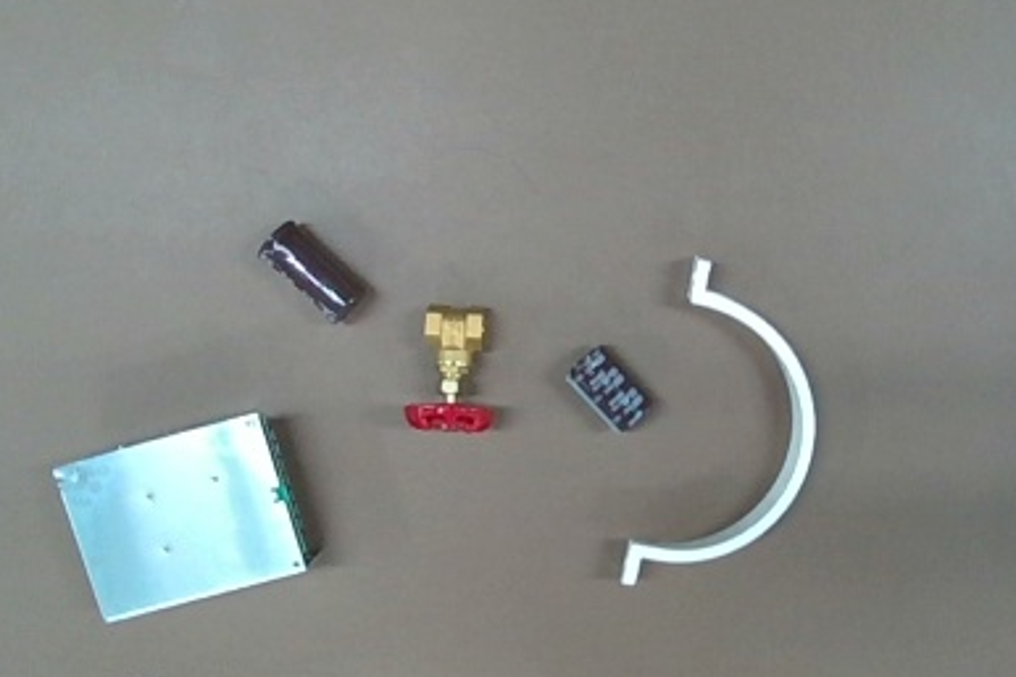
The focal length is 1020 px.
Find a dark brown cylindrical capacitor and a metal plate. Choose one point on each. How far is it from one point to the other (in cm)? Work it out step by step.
Dark brown cylindrical capacitor: pixel (293, 251), depth ≈ 59.8 cm
Metal plate: pixel (182, 517), depth ≈ 60.1 cm
Difference across the image ≈ 17.0 cm
Depth difference = 60.1 − 59.8 = 0.3 cm
Total distance = √(difference across the image² + depth difference²) = √(17.0² + 0.3²) = 17.0 cm
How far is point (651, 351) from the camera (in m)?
0.619
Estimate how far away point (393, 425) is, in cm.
63.0
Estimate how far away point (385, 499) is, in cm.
63.5
